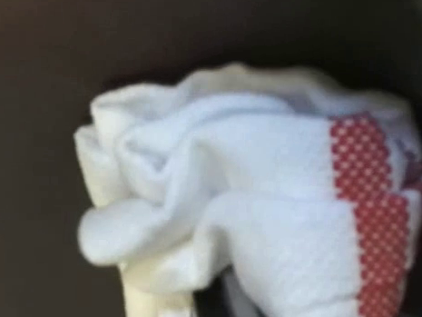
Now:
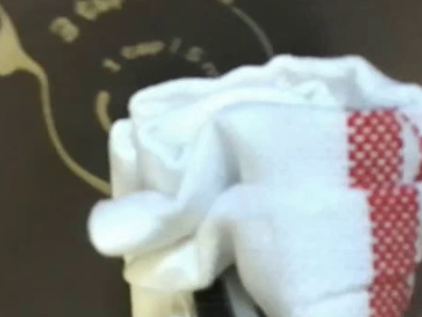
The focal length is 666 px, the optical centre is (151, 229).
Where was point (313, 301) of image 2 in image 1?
moved
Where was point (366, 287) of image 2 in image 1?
moved
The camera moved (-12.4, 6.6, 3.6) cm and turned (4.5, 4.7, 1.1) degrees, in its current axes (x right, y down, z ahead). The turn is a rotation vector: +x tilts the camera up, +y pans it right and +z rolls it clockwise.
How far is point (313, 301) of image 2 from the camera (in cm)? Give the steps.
In image 1: it moved, so can't triangulate
Depth by eye ~ 12.6 cm
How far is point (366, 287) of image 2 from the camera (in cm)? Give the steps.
In image 1: it moved, so can't triangulate
Depth by eye ~ 12.7 cm
